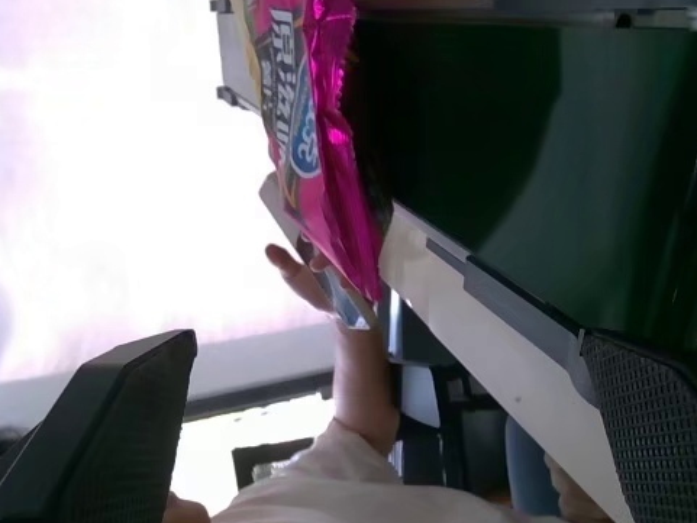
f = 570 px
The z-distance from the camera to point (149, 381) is 7.9 centimetres.
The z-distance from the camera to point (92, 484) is 6.2 centimetres.
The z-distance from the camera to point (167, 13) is 91.8 centimetres.
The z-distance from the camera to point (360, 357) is 77.3 centimetres.
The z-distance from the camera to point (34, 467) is 5.9 centimetres.
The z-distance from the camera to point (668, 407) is 7.5 centimetres.
